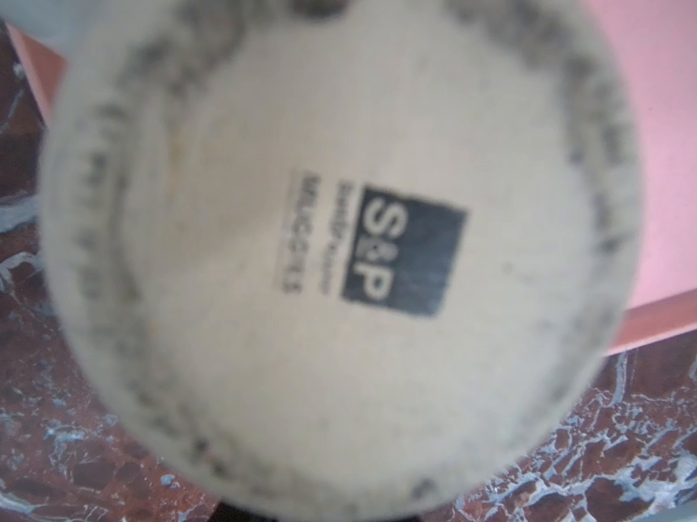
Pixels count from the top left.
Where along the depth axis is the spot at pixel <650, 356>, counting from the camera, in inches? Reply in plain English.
The spot at pixel <650, 356> appears at a camera distance of 6.2 inches.
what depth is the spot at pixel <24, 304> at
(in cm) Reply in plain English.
The spot at pixel <24, 304> sits 10.4 centimetres from the camera.
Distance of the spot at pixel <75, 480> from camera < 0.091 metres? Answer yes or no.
No
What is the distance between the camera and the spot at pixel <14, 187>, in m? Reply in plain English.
In this image, the depth of the spot at pixel <14, 187> is roughly 0.097 metres.
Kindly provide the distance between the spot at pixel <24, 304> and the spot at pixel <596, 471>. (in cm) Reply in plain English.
The distance separating the spot at pixel <24, 304> and the spot at pixel <596, 471> is roughly 27.7 centimetres.
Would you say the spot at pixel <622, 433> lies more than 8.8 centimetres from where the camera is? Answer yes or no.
Yes
